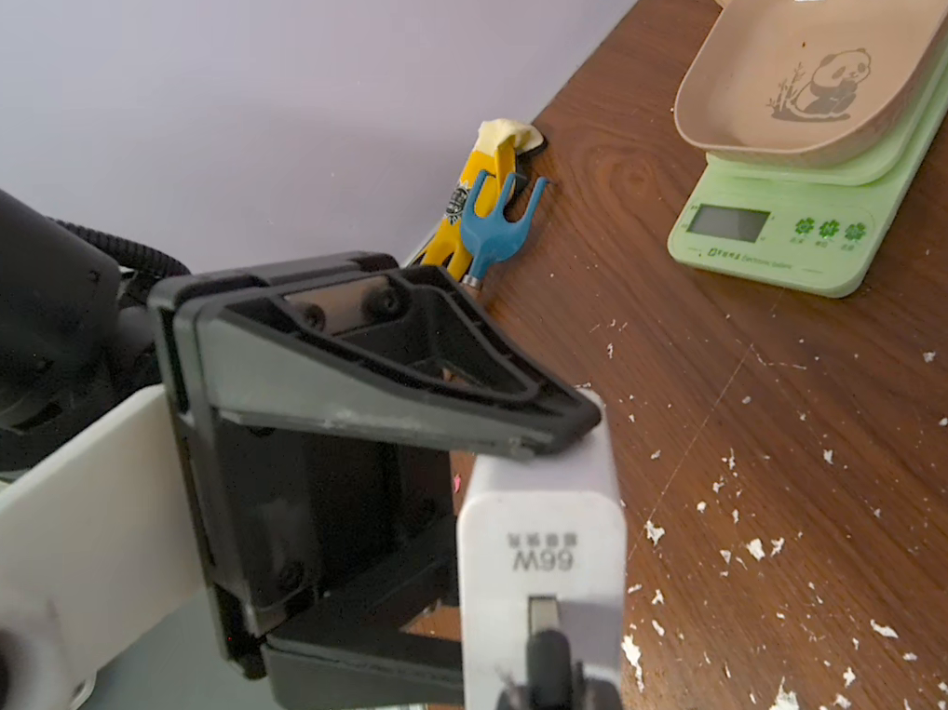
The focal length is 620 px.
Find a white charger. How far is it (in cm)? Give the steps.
Position in the image: (543, 528)
Endpoints: (458, 580), (625, 571)
Span in pixels = sqrt((625 - 458)^2 + (580 - 571)^2) = 167 px
Actual span: about 2.8 cm
Depth = focal length * actual span / span in pixels = 620 * 2.8 / 167 = 10.4 cm
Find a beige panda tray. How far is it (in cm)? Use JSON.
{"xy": [804, 74], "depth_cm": 38.2}
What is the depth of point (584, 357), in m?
0.448
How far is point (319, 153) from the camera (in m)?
0.620
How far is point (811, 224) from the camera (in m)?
0.354
